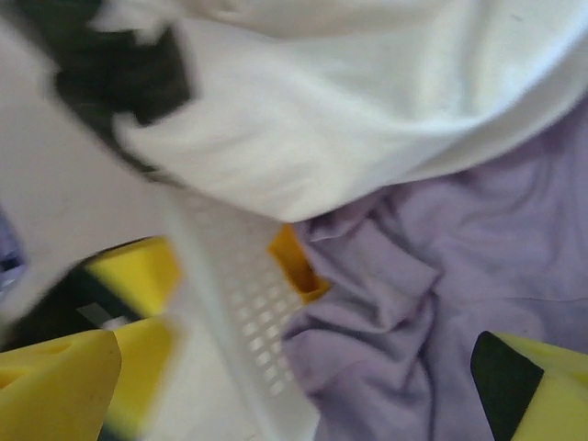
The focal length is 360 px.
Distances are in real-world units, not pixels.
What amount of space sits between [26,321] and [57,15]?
5.73 inches

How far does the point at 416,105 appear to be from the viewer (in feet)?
0.40

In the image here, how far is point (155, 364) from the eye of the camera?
135 mm

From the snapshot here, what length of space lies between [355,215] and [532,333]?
0.306 feet

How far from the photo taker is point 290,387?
0.756 feet

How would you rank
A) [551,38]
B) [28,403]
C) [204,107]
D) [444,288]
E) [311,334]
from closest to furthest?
[28,403] → [551,38] → [204,107] → [444,288] → [311,334]

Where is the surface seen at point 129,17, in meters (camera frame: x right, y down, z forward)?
(-0.064, -0.080, 0.141)

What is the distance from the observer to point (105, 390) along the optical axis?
0.289 feet

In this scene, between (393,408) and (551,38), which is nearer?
(551,38)

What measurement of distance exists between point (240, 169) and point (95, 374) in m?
0.10

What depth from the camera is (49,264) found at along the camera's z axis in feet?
1.65

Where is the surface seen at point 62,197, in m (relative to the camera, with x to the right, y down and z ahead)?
(-0.282, -0.029, 0.439)

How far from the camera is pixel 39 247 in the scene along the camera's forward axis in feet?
1.66

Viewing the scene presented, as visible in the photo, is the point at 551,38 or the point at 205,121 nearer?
the point at 551,38

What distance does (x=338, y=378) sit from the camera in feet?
0.69

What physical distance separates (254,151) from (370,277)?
89 mm

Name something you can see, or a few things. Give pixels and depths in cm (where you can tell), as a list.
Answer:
- white t-shirt [367,110]: 12.5 cm
- crumpled lavender t-shirt [441,277]: 17.5 cm
- basket wall [249,308]

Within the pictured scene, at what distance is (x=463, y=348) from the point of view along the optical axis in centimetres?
17.7
